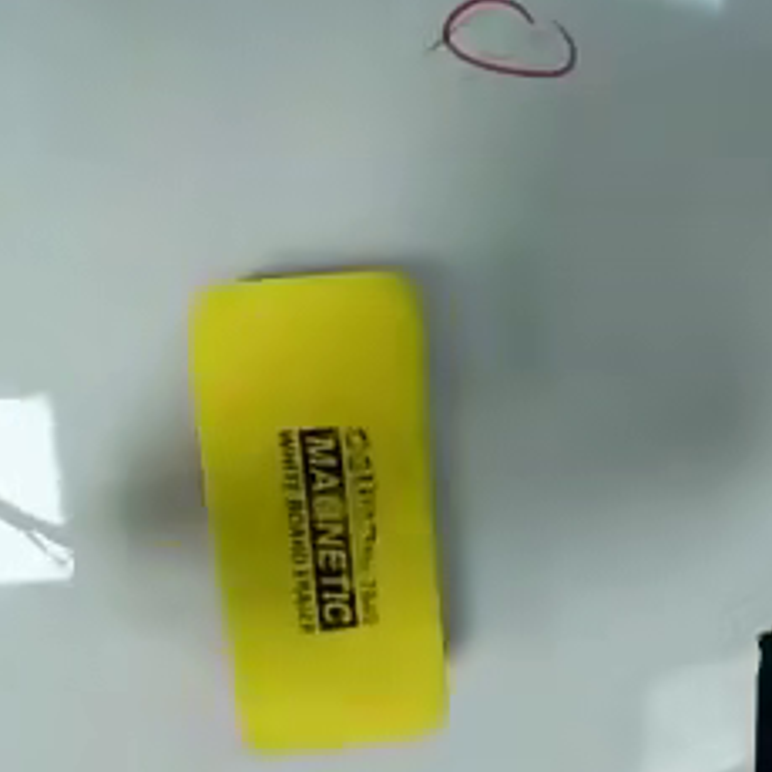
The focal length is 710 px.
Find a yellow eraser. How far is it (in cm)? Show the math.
Location: (310, 367)
Edge pixels: (209, 520), (430, 504)
Size in pixels = √((430 - 209)² + (520 - 504)²) = 222 px
Actual size ≈ 4.7 cm
Depth = focal length · actual size / size in pixels = 710 · 4.7 / 222 = 15.0 cm
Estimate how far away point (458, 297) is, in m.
0.178
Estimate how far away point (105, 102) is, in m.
0.164
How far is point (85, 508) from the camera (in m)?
0.163
